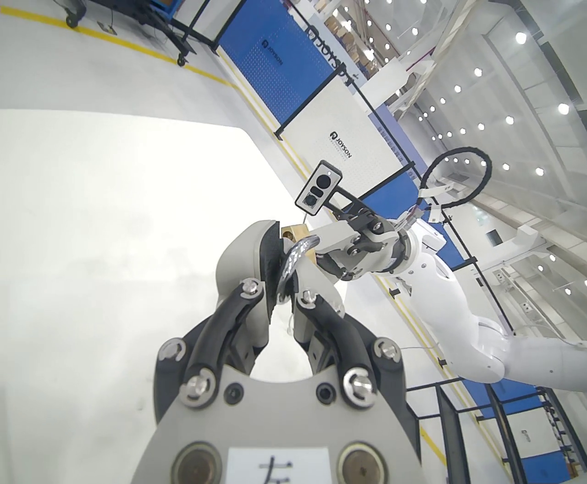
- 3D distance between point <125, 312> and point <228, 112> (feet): 8.8
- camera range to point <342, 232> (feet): 0.6
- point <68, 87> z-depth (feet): 3.4
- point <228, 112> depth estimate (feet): 7.8
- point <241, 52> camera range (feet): 9.7
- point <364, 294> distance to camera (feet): 9.0
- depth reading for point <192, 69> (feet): 7.2
